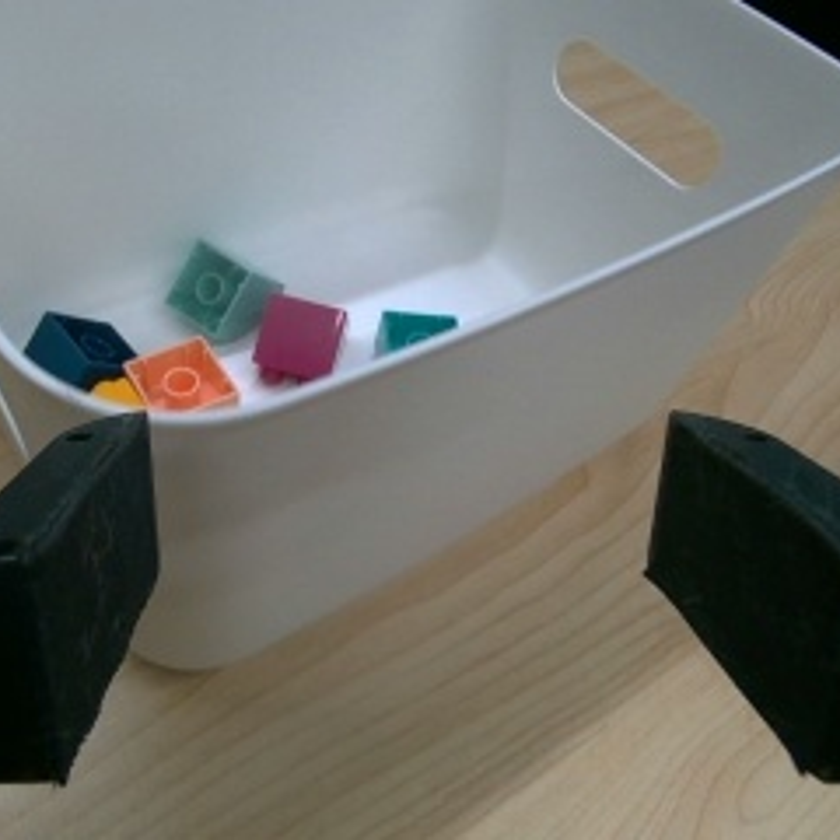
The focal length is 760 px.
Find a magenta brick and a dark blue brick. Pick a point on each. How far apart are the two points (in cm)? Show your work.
Magenta brick: at (299, 334), depth: about 29.7 cm
Dark blue brick: at (78, 348), depth: about 27.6 cm
Difference in the image plane: about 8.0 cm
Depth difference = 29.7 - 27.6 = 2.1 cm
Straight-line distance = sqrt(difference in the image plane^2 + depth difference^2) = sqrt(8.0^2 + 2.1^2) = 8.3 cm
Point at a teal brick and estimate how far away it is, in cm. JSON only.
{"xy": [222, 292], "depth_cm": 31.0}
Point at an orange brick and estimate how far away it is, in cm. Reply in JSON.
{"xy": [180, 376], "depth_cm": 27.8}
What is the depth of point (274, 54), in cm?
28.6
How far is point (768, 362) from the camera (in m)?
0.368
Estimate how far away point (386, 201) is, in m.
0.373
